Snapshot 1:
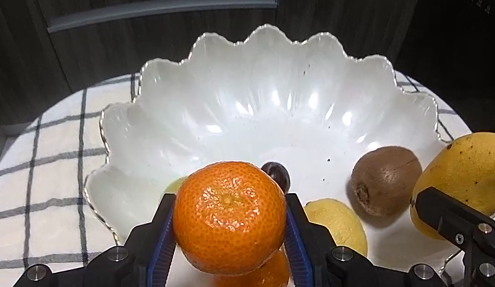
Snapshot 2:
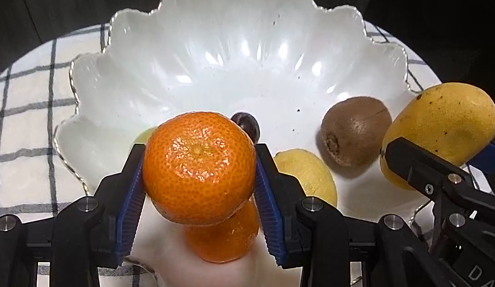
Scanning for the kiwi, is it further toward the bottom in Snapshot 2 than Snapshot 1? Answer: No.
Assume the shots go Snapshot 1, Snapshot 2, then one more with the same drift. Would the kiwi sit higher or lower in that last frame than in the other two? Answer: Higher.
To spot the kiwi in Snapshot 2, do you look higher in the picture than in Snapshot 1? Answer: Yes.
